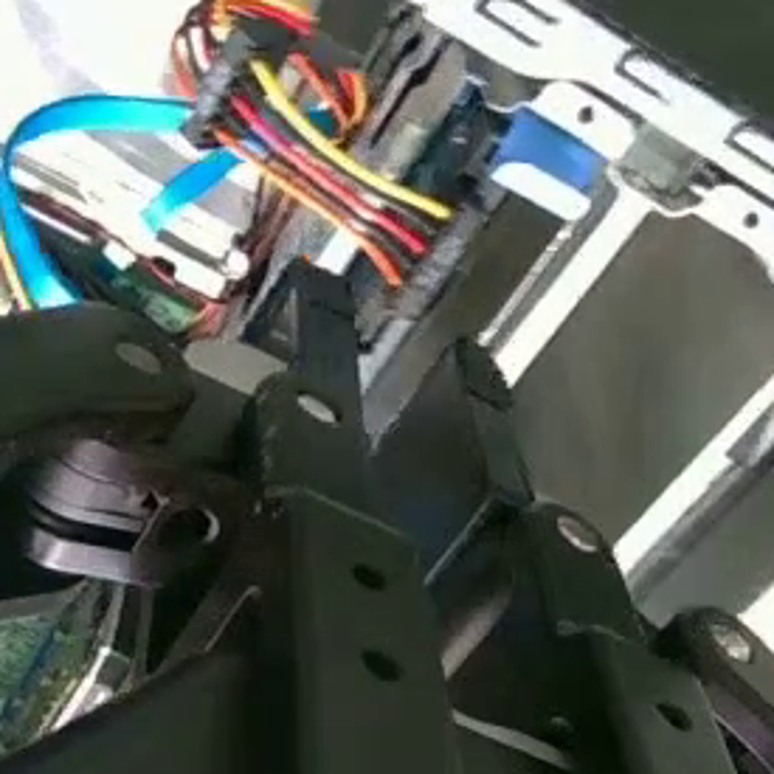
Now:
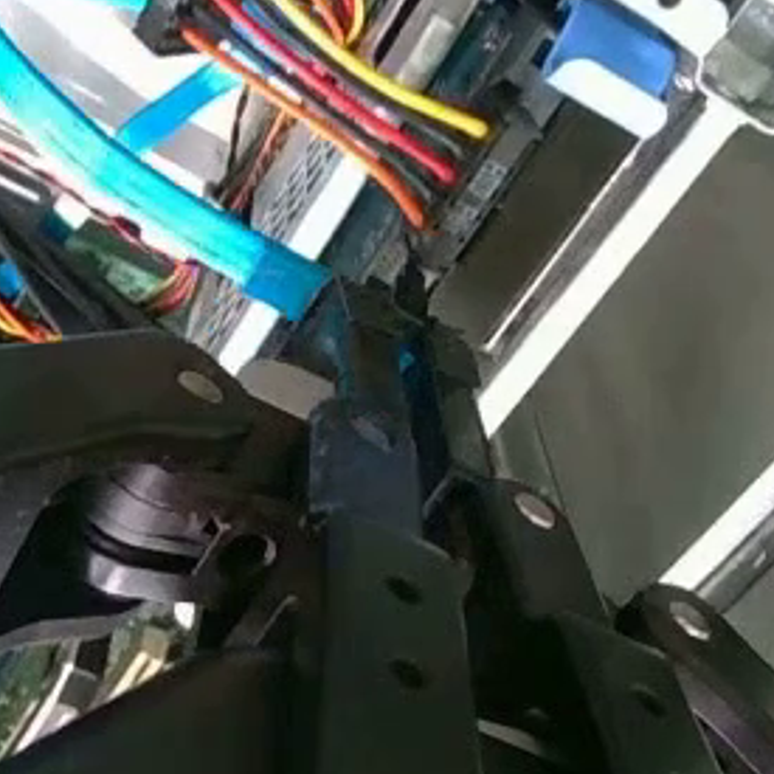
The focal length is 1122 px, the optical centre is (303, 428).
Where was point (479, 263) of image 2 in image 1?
[446, 313]
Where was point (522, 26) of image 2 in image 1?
[477, 131]
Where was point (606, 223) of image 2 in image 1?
[546, 284]
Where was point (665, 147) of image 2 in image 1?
[591, 226]
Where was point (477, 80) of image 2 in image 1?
[444, 172]
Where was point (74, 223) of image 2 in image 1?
[120, 265]
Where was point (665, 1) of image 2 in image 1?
[584, 119]
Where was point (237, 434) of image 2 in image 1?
moved
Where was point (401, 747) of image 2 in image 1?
on the gripper
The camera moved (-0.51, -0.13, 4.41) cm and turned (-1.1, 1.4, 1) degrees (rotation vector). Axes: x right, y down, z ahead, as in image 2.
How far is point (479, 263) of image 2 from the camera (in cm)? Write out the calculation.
Same point in image 1: (446, 313)
Lens distortion: small
Without the rotation = (446, 313) rotated by (1.1, -1.4, -1) degrees = (416, 289)
Disparity in x = 416 - 479 = -63 px
Pixels from centre = 416 - 303 = 113 px
Depth = (focal length × move right - pixels from centre × move ahead) / disparity = (1122 × (-0.51) - 113 × 4.41) / (-63) = (-572.22 - 498.33) / (-63) = -1070.55 / (-63) = 17.0 cm
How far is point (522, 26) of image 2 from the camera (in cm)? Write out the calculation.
Same point in image 1: (477, 131)
Lens distortion: small
Without the rotation = (477, 131) rotated by (1.1, -1.4, -1) degrees = (444, 106)
Disparity in y = 106 - 26 = 80 px
Pixels from centre = 106 - 428 = -322 px
Depth = (focal length × move down - pixels from centre × move ahead) / disparity = (1122 × (-0.13) - (-322) × 4.41) / 80 = (-145.86 - (-1420.02)) / 80 = 1274.16 / 80 = 15.9 cm
